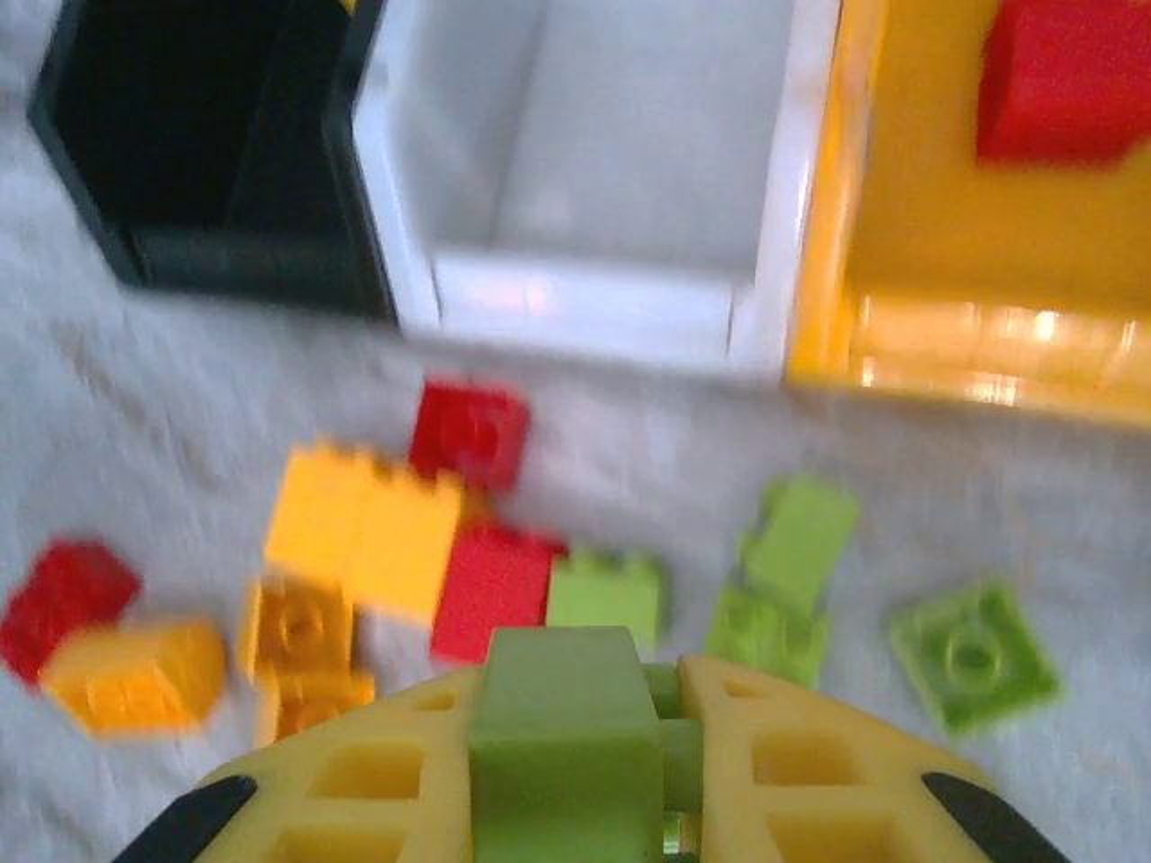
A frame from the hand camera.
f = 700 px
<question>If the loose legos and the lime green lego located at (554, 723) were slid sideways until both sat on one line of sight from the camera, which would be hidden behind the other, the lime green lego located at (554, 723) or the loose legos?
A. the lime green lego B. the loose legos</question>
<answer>B. the loose legos</answer>
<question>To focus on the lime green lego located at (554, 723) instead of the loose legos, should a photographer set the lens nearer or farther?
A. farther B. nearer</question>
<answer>B. nearer</answer>
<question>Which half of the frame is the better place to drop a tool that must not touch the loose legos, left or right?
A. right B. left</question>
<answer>A. right</answer>
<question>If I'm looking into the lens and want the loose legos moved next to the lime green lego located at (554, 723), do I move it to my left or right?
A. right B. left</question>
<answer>B. left</answer>
